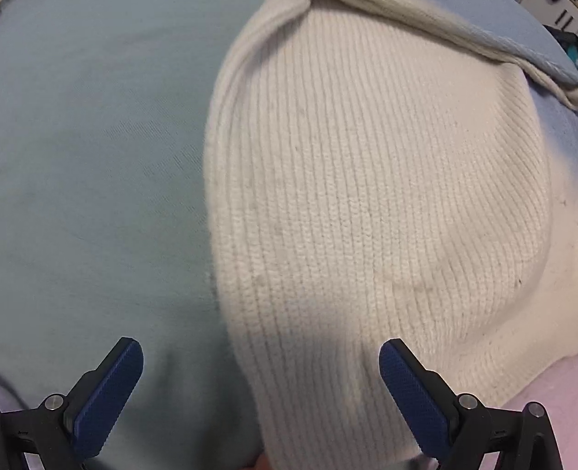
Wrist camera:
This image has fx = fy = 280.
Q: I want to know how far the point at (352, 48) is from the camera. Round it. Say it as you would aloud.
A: Nineteen centimetres.
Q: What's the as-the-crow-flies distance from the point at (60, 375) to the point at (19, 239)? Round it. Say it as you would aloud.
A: Ten centimetres.
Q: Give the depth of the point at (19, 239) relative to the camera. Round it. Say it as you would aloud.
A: Fourteen centimetres.
